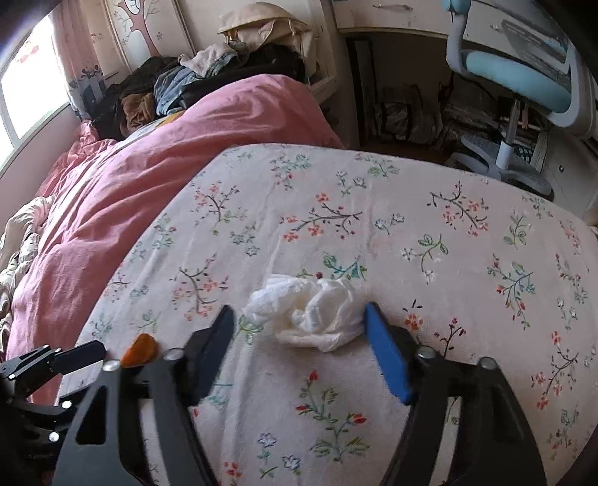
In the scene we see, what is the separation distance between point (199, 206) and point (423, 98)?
126.2 cm

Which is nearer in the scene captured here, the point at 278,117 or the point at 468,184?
the point at 468,184

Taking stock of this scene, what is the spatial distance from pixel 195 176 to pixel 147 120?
0.727m

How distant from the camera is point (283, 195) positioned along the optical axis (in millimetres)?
206

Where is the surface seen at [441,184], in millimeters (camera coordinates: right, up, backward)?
(130, 61, -175)

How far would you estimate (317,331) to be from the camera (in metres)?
0.115

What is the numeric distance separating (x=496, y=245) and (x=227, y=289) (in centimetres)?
21.1

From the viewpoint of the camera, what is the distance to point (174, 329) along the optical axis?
0.148 m

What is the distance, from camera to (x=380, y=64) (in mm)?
897

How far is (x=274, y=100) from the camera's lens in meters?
0.365

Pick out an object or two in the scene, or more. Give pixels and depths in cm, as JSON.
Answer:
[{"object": "crumpled white paper tissue", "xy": [310, 314], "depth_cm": 11.3}]

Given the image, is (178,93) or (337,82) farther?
(337,82)

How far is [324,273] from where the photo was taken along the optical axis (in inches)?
5.98

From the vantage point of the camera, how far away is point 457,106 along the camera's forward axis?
0.742 m

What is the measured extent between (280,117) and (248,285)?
335 mm

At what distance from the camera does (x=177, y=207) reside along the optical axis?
236 mm

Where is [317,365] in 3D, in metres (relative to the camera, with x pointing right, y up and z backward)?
(0.011, -0.064, -0.119)

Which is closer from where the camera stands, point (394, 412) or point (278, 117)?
point (394, 412)
